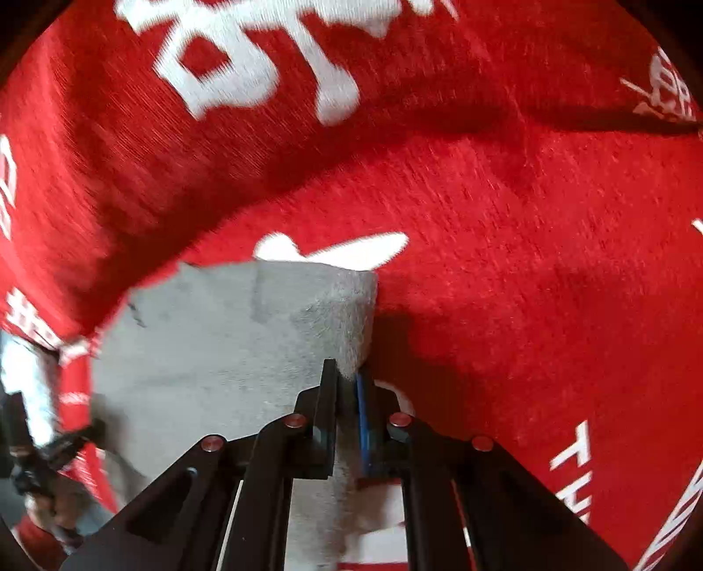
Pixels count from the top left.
Point 171,413 has a depth from the camera of 8in.
Seen from the camera, point 286,166 lies at a depth of 6in.
Point 300,312 has a depth from the camera of 7in.
Going straight from point 197,207 to point 300,312 covers 4in.
Relative to the camera, point 480,475 sits at a depth of 2in.
In this photo, of point 451,300 and point 197,207, the one closer to the camera is point 451,300.
The range from the camera to point 365,172 is 7in.
